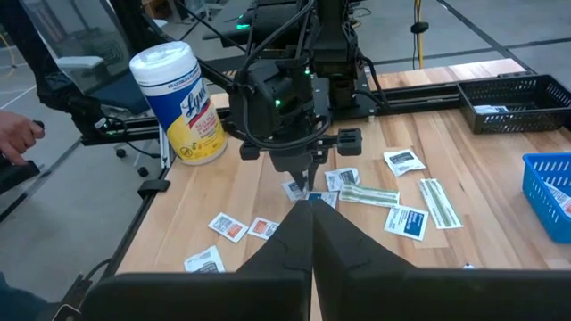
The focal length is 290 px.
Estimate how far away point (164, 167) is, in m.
0.591
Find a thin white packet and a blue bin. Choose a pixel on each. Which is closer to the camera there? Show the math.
Thin white packet: pixel (403, 161), depth: about 48.5 cm
Blue bin: pixel (548, 166), depth: about 38.2 cm
Comparison: 38.2 < 48.5
Answer: blue bin
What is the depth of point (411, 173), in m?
0.467
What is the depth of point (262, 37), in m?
0.344
